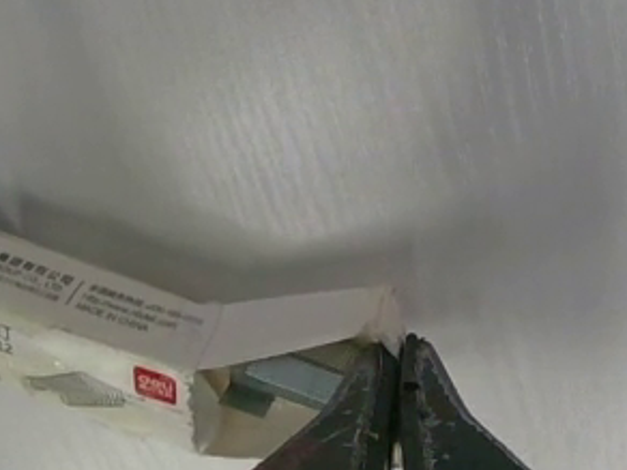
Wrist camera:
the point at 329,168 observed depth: 0.150 m
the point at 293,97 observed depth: 0.146 m
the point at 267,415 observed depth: 0.159 m
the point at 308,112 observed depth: 0.146 m
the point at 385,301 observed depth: 0.144 m
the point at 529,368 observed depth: 0.155 m
